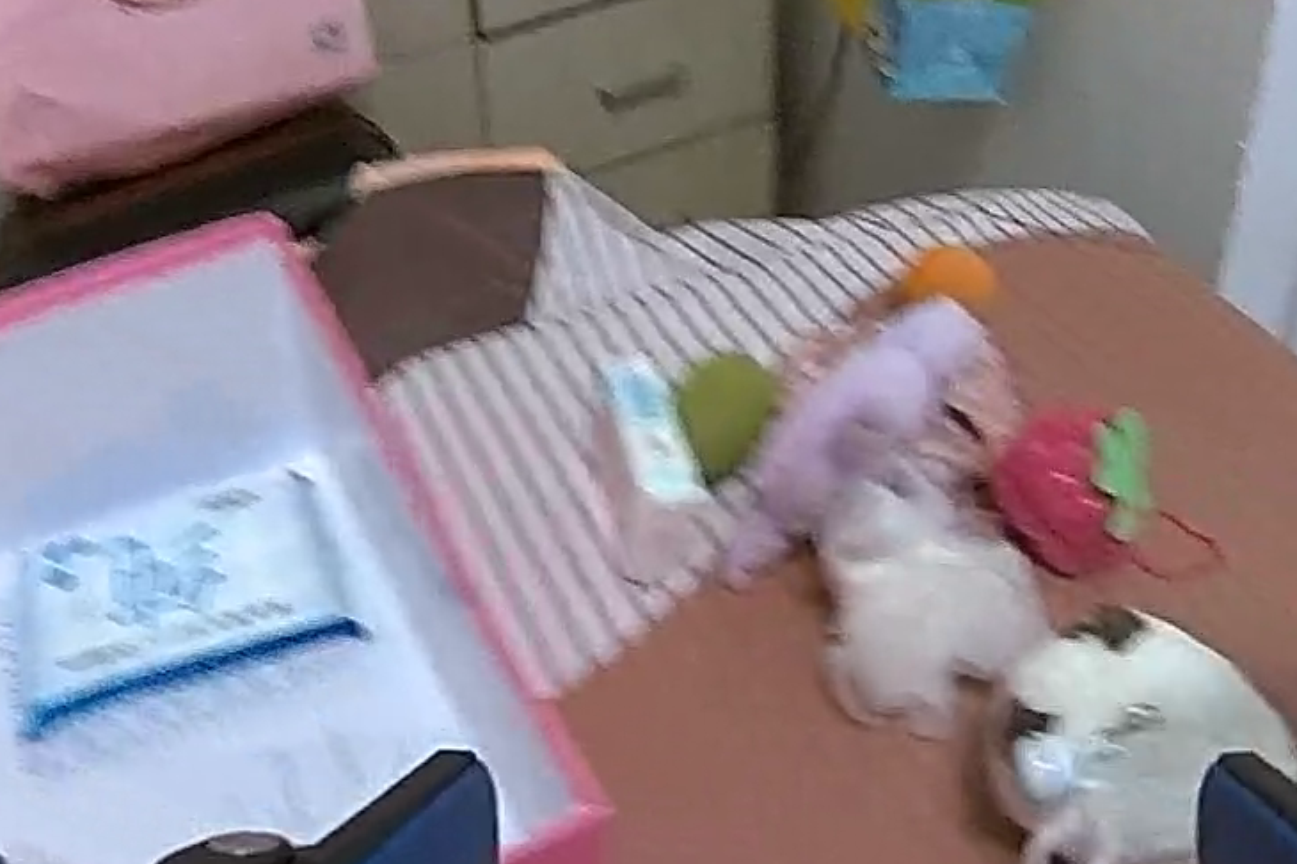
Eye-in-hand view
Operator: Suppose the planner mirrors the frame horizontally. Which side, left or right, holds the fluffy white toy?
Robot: left
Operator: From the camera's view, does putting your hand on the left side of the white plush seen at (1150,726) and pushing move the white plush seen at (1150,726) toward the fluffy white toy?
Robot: no
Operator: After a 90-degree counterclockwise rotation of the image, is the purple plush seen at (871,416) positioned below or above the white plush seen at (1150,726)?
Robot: below
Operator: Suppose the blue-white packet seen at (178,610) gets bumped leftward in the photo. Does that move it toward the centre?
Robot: no
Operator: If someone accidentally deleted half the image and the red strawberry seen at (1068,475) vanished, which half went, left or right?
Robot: right
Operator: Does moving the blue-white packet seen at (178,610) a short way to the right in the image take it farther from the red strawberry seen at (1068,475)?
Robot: no
